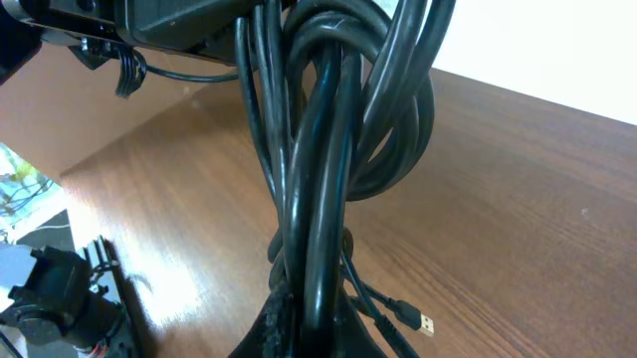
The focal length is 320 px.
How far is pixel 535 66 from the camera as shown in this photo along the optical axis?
0.55 metres

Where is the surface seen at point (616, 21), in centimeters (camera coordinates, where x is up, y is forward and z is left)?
(21.2, 43.6, -40.7)

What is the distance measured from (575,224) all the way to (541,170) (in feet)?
0.32

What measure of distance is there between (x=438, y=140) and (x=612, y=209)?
0.828ft

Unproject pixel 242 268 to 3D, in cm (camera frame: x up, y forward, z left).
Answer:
(-14.0, 49.2, 11.2)

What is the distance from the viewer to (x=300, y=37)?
4.05 inches

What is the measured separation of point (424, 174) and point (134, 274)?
511 mm

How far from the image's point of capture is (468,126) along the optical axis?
57.6 centimetres

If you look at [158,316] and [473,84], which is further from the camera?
[473,84]

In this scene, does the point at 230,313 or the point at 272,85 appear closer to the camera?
the point at 272,85

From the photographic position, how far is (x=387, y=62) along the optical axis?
0.08 m

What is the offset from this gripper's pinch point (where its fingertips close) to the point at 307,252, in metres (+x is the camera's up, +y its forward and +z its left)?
(0.015, -0.009, 0.002)

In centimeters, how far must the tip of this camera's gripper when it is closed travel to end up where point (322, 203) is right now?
3.0

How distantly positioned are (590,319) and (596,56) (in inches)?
14.92

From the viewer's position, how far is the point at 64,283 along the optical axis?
0.37 m

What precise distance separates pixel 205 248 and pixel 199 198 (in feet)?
0.41

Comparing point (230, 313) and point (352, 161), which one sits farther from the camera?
point (230, 313)

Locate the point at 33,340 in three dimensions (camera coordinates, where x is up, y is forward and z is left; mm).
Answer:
(-182, 358, 315)

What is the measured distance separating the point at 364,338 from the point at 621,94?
2.073 feet

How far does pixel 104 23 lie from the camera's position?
0.13 meters

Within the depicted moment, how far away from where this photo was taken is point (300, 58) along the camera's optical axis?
0.345 ft

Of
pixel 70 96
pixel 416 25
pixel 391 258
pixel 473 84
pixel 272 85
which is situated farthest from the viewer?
pixel 70 96

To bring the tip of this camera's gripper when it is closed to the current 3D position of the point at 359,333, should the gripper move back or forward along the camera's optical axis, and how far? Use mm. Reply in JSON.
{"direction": "back", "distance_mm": 32}

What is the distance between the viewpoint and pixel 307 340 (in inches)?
3.09

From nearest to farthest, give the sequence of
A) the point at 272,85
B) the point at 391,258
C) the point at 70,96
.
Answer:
the point at 272,85 < the point at 391,258 < the point at 70,96

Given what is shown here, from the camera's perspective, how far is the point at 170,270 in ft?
1.72

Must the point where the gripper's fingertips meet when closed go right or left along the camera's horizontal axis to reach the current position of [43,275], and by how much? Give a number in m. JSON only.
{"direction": "left", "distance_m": 0.308}
